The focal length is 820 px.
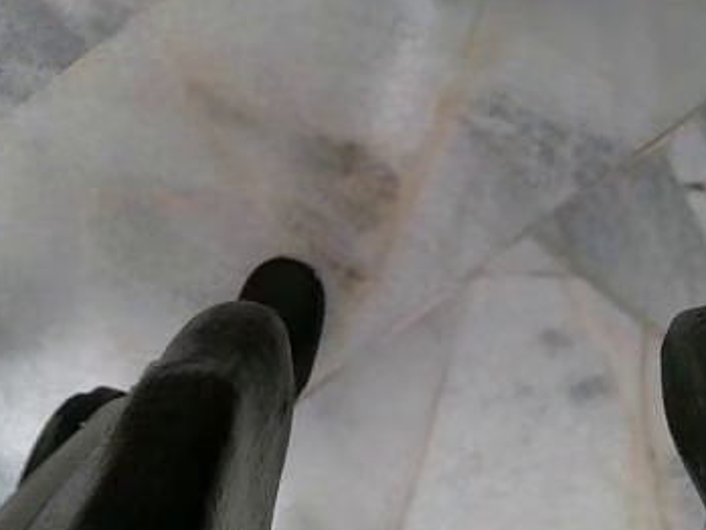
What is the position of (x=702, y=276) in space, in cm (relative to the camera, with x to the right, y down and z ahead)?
(28.9, 1.0, 66.5)

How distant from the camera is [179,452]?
0.065m

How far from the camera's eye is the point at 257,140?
0.649 metres

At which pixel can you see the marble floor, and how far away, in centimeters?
[118, 61], 64.3 centimeters

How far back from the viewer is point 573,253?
0.661 m

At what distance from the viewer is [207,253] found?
0.655 metres

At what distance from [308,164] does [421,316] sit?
153 mm

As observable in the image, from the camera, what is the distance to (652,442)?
67.4 cm

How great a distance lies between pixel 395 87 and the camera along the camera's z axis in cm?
64.8

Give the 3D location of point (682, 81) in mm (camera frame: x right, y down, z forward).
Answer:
(267, -147, 653)

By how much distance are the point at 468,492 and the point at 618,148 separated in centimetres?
30.8

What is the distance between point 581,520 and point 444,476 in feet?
0.404

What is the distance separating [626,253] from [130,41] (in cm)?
43.2

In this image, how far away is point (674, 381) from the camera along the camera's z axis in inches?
3.86

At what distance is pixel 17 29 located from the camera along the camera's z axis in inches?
25.25
